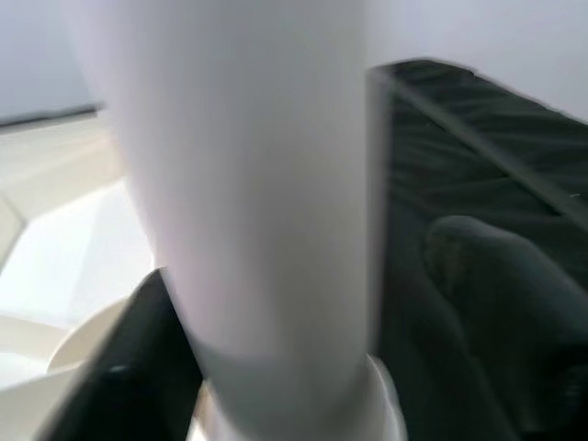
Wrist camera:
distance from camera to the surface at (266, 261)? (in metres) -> Roughly 0.06m from the viewpoint.
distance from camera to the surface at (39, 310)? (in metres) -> Roughly 0.20m from the viewpoint.
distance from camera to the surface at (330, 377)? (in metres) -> Roughly 0.06m from the viewpoint.
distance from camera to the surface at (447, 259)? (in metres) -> Roughly 0.08m from the viewpoint.
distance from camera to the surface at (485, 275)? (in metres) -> Roughly 0.07m from the viewpoint.
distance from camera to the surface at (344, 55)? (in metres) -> Roughly 0.05m from the viewpoint.
